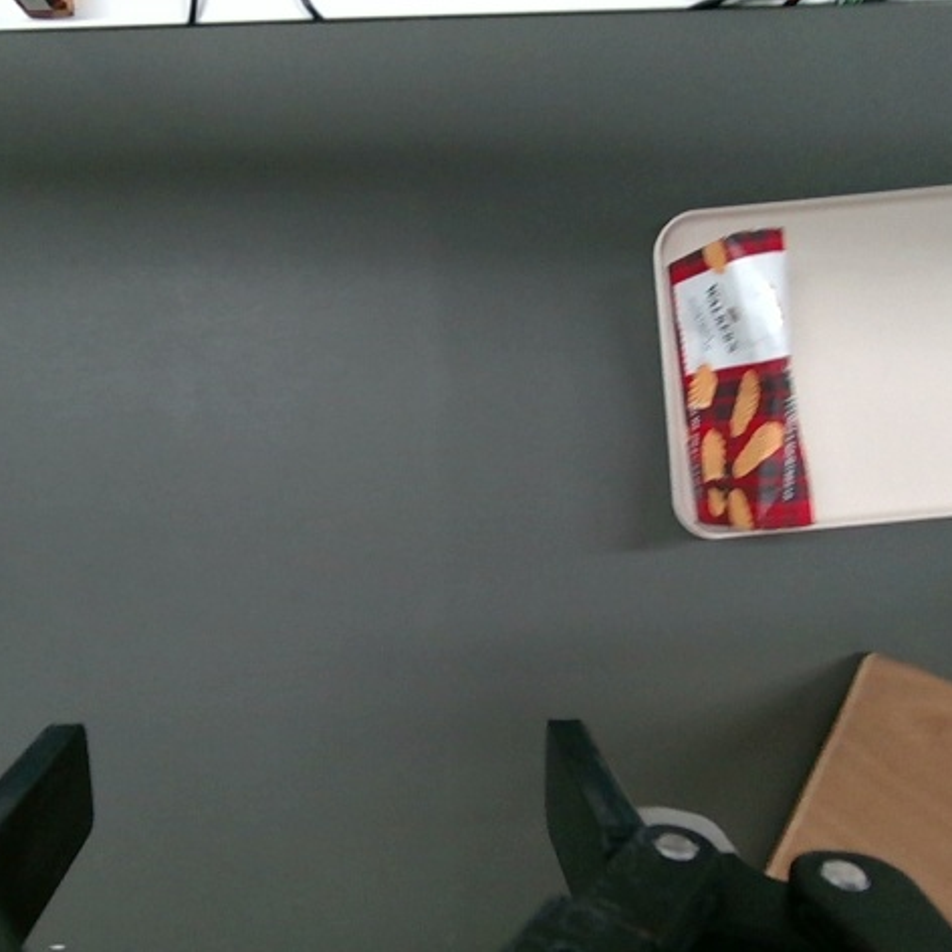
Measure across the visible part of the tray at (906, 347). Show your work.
Real size ~ 26.5 cm
Edges: (826, 199), (858, 523)
Size in pixels = sqrt((858 - 826)**2 + (523 - 199)**2) = 326 px
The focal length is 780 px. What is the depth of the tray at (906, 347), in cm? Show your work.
Depth = focal length * real size / size in pixels = 780 * 26.5 / 326 = 63.4 cm
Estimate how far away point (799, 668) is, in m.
0.649
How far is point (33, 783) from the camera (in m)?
0.124
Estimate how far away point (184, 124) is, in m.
0.637
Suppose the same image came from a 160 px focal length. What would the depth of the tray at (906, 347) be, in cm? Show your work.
Depth = focal length * real size / size in pixels = 160 * 26.5 / 326 = 13.0 cm
